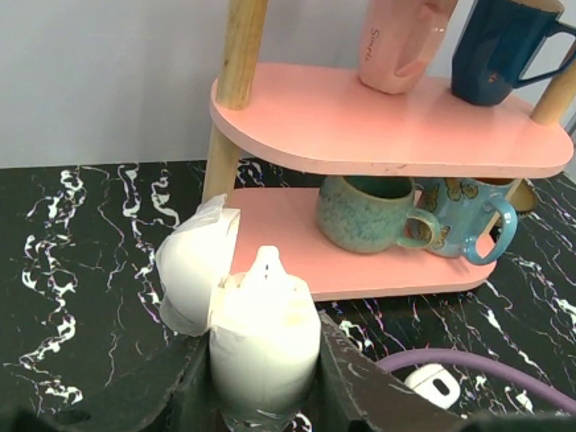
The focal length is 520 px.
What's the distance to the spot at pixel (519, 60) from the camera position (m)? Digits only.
0.549
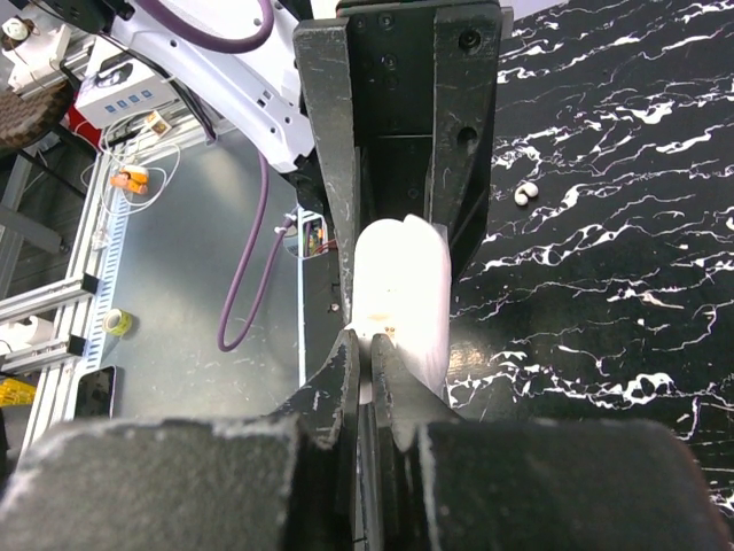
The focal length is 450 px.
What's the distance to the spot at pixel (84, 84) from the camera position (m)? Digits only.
0.911
